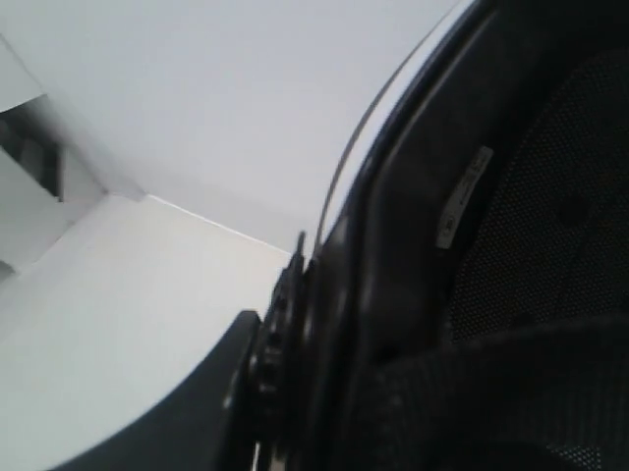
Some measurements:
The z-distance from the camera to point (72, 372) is 1.40 m.
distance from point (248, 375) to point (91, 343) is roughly 1.53 m
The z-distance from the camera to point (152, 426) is 0.07 m.
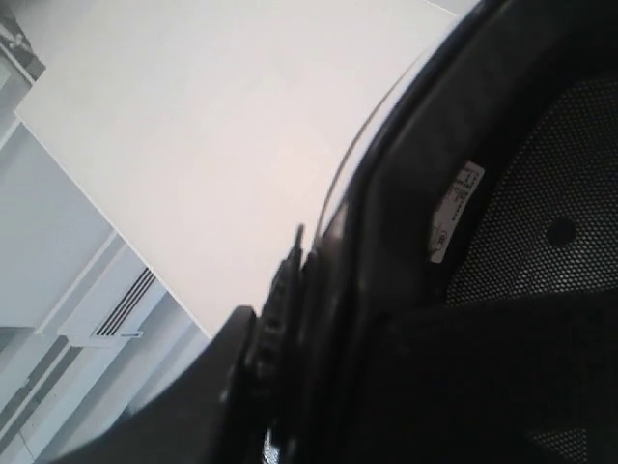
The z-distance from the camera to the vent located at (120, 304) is 3.12 m.
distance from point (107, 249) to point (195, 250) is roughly 1.73 m
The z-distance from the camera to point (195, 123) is 1.25 m.
